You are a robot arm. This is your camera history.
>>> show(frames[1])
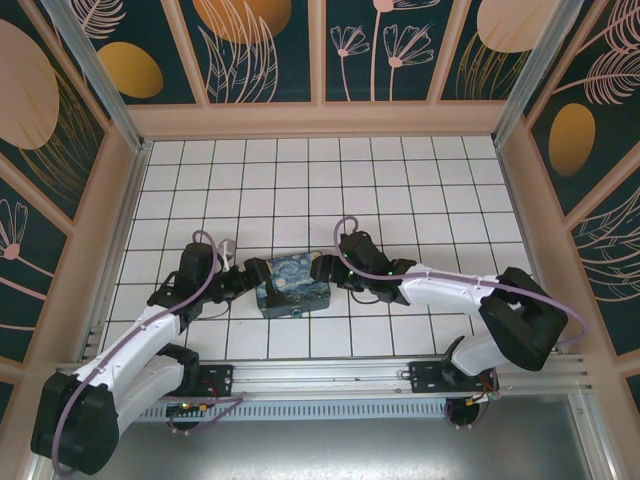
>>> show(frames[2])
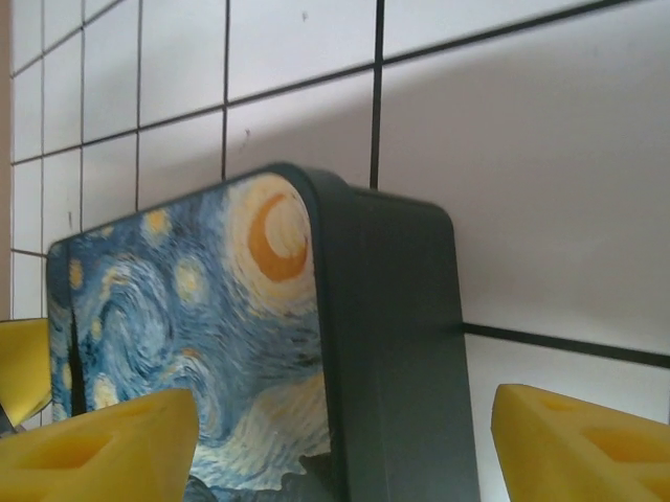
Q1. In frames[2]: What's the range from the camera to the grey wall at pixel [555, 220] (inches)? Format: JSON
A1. {"value_in": 5.0}

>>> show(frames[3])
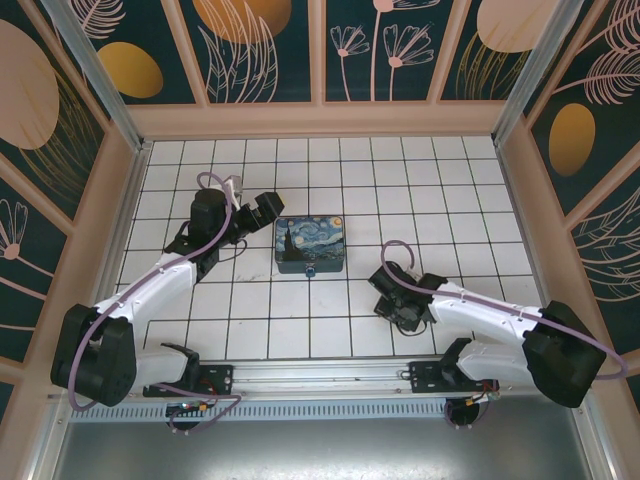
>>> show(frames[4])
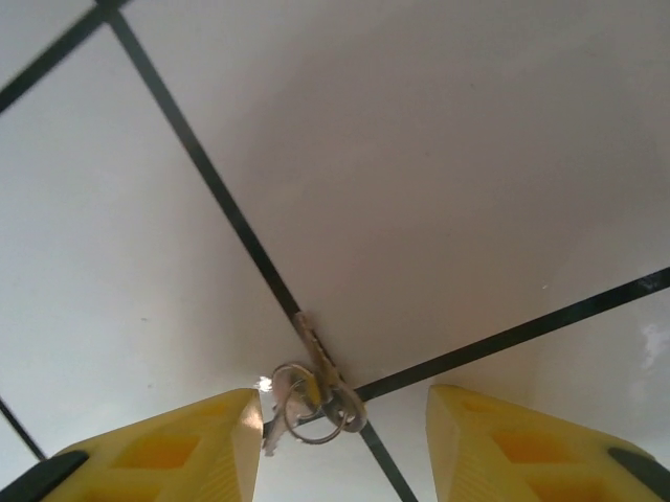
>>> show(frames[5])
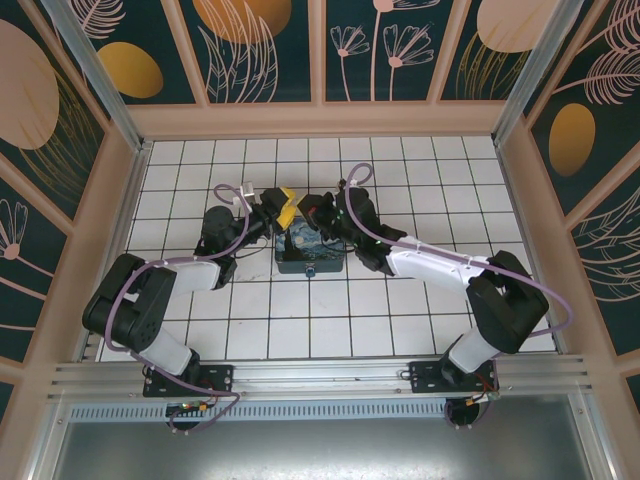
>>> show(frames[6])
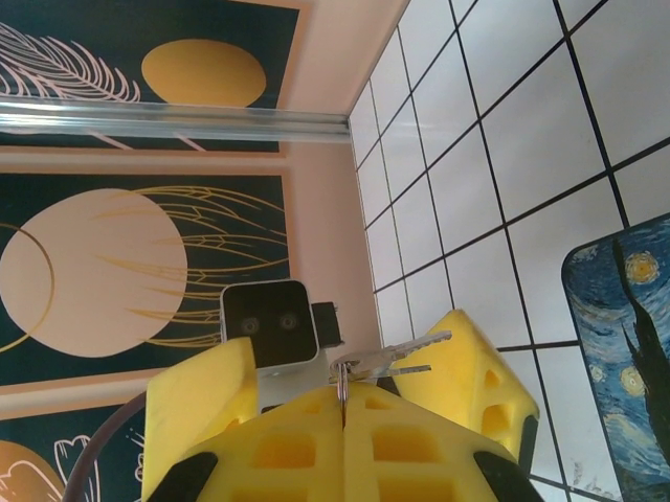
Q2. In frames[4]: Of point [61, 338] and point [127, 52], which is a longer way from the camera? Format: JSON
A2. {"value": "point [61, 338]"}

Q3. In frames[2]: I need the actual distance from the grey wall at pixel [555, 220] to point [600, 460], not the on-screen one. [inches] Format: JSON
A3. {"value_in": 3.3}

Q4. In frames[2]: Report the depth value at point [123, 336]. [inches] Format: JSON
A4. {"value_in": 5.7}

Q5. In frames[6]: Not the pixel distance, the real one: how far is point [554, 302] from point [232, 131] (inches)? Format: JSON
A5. {"value_in": 22.7}

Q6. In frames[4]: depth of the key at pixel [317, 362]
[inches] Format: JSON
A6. {"value_in": 3.9}

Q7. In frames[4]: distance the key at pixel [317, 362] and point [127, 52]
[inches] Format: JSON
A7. {"value_in": 3.1}

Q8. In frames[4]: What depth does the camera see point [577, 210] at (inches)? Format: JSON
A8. {"value_in": 3.1}

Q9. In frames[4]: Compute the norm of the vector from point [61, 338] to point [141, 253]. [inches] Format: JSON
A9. {"value_in": 1.5}

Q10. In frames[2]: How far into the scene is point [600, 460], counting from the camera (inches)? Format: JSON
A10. {"value_in": 2.4}

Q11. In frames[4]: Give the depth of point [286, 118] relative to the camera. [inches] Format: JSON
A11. {"value_in": 3.3}

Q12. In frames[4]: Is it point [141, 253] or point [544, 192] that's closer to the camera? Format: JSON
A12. {"value": "point [544, 192]"}

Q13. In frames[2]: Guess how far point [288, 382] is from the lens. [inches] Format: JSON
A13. {"value_in": 3.6}

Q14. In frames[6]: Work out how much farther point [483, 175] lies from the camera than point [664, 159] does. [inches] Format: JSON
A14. {"value_in": 5.7}

